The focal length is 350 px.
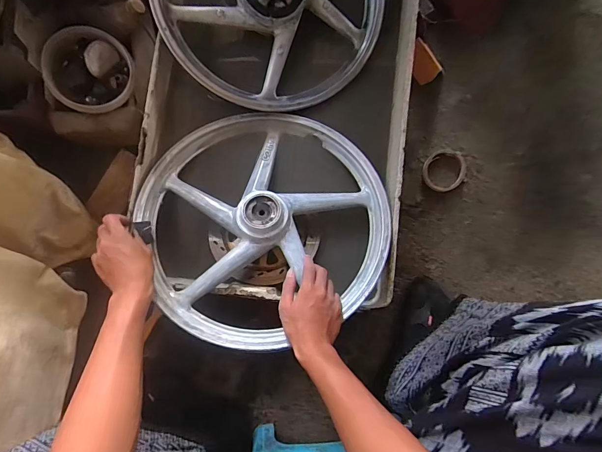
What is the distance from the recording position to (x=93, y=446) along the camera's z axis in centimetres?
34.2

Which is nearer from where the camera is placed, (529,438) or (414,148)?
(529,438)

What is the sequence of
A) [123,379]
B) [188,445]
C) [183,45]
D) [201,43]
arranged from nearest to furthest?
[123,379] → [188,445] → [183,45] → [201,43]

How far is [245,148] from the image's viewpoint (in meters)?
0.695

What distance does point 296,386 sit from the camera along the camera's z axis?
0.716 metres

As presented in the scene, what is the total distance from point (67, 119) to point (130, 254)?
0.347 metres

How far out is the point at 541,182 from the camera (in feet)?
2.362

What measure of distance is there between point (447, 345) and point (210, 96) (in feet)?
2.076

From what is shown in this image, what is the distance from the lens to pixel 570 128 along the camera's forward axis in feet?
2.425

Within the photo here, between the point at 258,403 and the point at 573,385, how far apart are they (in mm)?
554

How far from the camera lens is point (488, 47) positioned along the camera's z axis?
28.85 inches

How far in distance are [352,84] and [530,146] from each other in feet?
1.306

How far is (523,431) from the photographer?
1.125 ft

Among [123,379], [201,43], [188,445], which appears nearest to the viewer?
[123,379]

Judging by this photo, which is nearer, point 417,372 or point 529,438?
point 529,438

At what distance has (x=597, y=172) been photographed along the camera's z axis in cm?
67.4

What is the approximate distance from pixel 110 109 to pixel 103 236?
26.7cm

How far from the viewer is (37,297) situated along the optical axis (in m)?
0.548

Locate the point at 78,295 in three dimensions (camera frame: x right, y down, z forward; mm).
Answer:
(-384, 118, 596)

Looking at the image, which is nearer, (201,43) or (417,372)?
(417,372)

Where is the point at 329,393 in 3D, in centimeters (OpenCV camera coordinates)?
(3.3, 20.1, 42.7)

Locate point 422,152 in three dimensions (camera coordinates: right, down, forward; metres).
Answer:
(0.253, -0.153, 0.737)

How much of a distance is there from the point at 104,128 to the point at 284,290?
46.8cm
